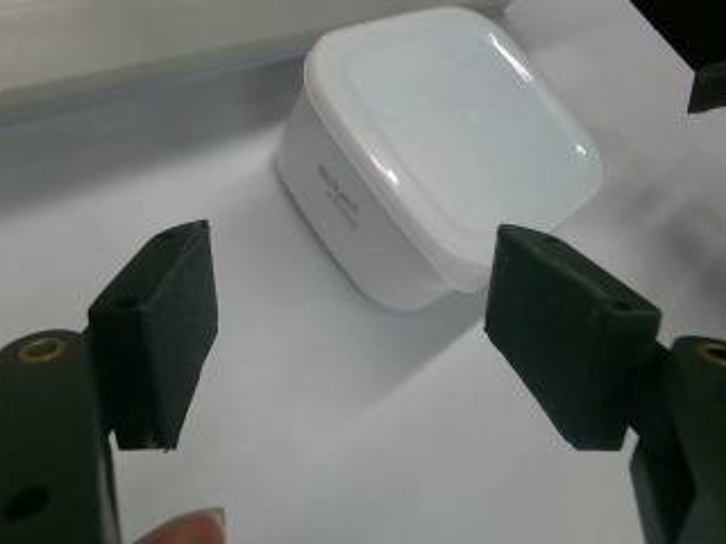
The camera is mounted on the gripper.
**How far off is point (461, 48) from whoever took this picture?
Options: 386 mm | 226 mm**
226 mm

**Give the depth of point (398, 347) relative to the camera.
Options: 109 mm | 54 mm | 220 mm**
220 mm

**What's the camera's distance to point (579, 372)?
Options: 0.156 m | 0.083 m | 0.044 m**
0.083 m

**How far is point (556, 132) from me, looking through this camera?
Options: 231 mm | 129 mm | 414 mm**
231 mm

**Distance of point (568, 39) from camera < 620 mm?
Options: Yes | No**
Yes

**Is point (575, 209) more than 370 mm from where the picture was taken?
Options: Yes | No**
No

